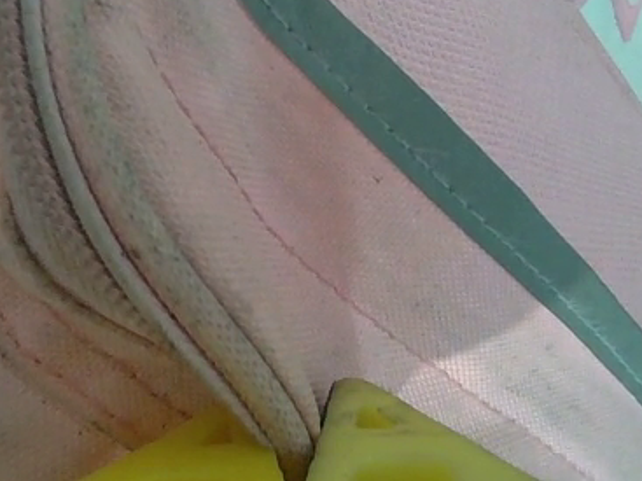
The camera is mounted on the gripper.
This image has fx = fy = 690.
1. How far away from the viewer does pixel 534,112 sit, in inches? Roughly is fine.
6 in.
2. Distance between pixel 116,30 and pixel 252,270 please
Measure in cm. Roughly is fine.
3 cm.
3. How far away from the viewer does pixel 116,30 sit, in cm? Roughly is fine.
8 cm.
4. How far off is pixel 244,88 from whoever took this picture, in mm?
94 mm.
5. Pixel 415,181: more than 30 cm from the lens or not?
Nope.
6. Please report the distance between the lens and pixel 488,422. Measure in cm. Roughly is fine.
13 cm.
